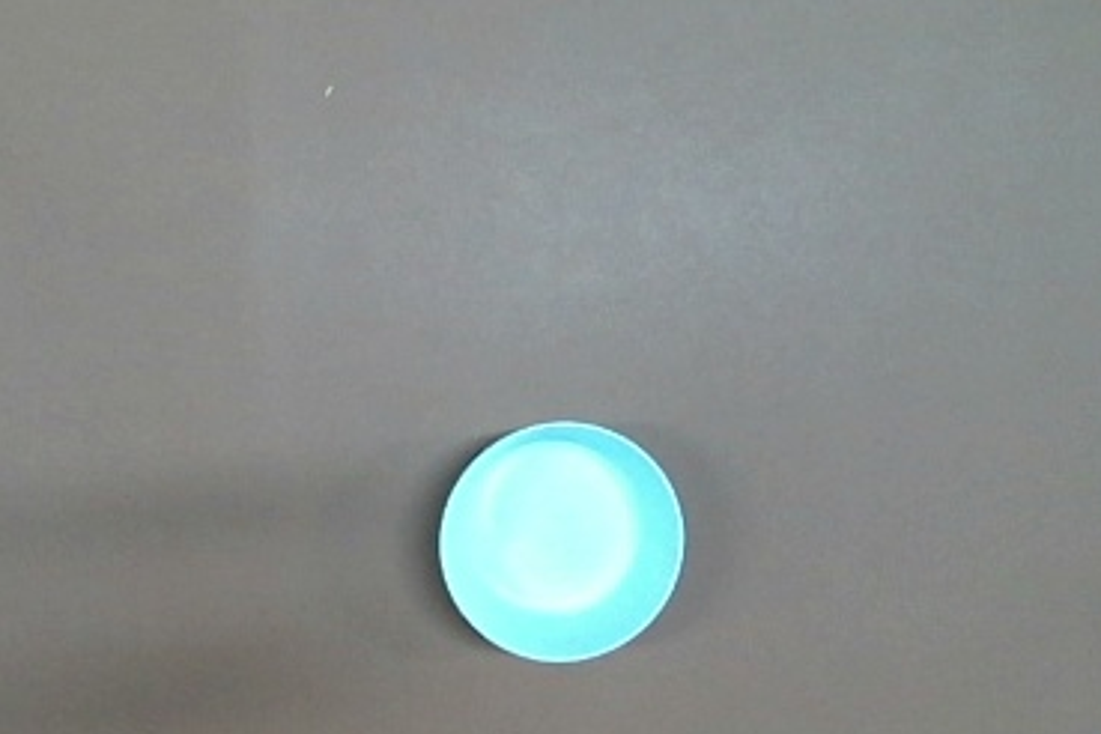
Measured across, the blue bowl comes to 4.9 in.
